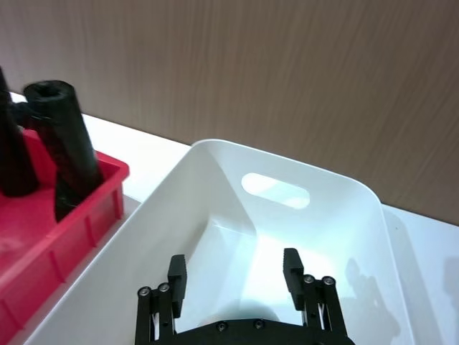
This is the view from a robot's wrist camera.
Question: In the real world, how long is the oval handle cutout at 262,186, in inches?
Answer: around 3.1 in

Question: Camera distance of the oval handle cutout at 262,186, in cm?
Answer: around 32.0 cm

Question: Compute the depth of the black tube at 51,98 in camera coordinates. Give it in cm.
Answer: around 23.1 cm

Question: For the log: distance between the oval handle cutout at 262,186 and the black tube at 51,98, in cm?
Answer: around 21.8 cm

